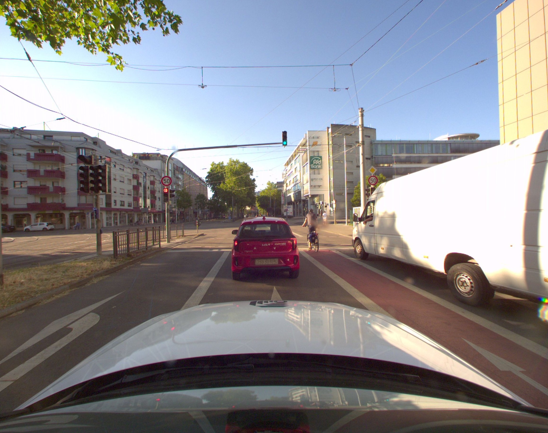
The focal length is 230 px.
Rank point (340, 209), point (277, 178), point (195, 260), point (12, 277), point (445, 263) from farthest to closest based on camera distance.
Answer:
point (340, 209)
point (277, 178)
point (195, 260)
point (12, 277)
point (445, 263)

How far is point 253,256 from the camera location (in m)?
5.18

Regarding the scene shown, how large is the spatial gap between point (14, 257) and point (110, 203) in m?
43.8

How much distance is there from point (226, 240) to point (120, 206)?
49566 millimetres

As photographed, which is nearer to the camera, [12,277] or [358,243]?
[12,277]

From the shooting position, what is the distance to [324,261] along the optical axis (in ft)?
24.5

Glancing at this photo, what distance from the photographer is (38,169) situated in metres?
38.5

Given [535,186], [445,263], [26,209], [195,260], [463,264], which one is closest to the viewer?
[535,186]

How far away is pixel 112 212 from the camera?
48.0 meters

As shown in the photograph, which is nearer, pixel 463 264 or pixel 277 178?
pixel 463 264

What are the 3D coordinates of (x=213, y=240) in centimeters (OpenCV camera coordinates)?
(-369, 144, 1402)

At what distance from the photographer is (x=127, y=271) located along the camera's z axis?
6.45 meters

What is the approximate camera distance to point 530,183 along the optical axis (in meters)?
3.13

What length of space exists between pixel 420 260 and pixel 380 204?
2048 millimetres

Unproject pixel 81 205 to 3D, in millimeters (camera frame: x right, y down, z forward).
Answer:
(-33935, -1864, 39341)

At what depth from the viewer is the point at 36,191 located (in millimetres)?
36977

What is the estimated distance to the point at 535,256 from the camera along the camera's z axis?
9.97ft

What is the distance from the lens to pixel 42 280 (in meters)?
4.90

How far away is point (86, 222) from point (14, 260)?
1519 inches

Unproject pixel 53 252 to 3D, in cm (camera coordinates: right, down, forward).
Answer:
(-1112, 177, 1122)

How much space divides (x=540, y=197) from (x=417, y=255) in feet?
8.06

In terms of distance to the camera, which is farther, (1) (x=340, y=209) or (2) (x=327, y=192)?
(2) (x=327, y=192)

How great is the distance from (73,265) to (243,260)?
204 inches
